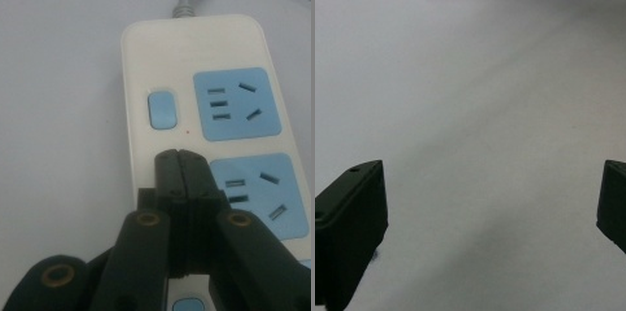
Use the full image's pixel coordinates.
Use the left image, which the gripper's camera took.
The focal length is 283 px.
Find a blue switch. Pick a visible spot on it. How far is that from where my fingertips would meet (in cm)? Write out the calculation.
Where the fingertips would meet: at (174, 171), depth ≈ 11.2 cm
Blue switch: at (161, 109), depth ≈ 12.4 cm
Forward = object depth - fingertip depth = 12.4 - 11.2 = 1.2 cm
Right of the fingertips ≈ -0.5 cm
Down from the fingertips ≈ -2.7 cm
Straight-line distance = √(forward² + right² + down²) = √(1.2² + (-0.5)² + (-2.7)²) = 3.0 cm
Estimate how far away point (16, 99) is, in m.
0.157
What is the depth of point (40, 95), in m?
0.159
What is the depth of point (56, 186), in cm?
14.2
